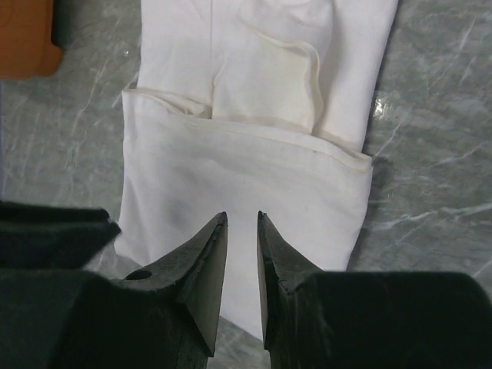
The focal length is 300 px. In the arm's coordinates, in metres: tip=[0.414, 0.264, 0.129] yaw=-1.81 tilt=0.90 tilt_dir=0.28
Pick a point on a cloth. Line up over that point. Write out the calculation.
Cloth: pixel (226, 114)
Where the gripper would land: (317, 192)
Offset right in the picture ≈ -0.085 m
Offset up in the picture ≈ 0.064 m
Picture right, in the arm's axes = (cos(yaw), sin(yaw)) = (cos(-1.81), sin(-1.81)) = (-0.237, -0.972)
Picture up, in the arm's axes = (-sin(yaw), cos(yaw)) = (0.972, -0.237)
Move = offset right × picture right + offset up × picture up = -0.085 × (-0.237, -0.972) + 0.064 × (0.972, -0.237) = (0.082, 0.067) m
Target = tip + move = (0.414, 0.264) + (0.082, 0.067) = (0.496, 0.331) m
Distance to move = √(0.082² + 0.067²) = 0.106 m
Lined up to begin with (within 0.02 m)? 0.106 ≥ 0.02, so no
